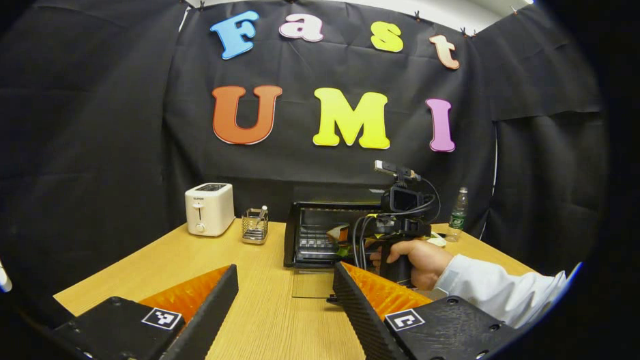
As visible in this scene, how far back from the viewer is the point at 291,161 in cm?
86.8

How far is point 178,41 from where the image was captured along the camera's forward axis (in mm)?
700

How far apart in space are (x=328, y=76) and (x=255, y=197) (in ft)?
2.211

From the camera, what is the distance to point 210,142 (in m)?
0.825

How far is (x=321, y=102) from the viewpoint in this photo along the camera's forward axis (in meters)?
0.864

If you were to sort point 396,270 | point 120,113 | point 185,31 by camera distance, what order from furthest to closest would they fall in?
point 185,31 > point 120,113 > point 396,270

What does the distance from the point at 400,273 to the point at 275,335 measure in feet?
0.719

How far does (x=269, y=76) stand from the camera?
0.836 meters

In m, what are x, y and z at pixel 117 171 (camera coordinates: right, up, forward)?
(-0.733, 0.030, 0.535)

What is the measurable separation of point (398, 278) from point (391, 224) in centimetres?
9.6

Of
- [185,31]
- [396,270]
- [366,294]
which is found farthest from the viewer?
[185,31]

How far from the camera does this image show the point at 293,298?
0.365 meters

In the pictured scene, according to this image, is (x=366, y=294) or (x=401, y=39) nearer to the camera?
(x=366, y=294)

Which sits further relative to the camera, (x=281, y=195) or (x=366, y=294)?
(x=281, y=195)

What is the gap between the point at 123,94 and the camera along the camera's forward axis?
495 mm

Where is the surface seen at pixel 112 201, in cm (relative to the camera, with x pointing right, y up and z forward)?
(-74.5, -10.2, 52.0)

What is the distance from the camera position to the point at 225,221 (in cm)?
64.0

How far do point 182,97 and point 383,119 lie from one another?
0.902 m

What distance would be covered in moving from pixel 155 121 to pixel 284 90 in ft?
1.911

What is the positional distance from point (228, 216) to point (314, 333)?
534 mm

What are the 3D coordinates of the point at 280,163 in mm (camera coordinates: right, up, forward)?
(-160, 75, 864)

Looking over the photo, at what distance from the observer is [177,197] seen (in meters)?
0.836

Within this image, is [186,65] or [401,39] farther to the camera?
[401,39]
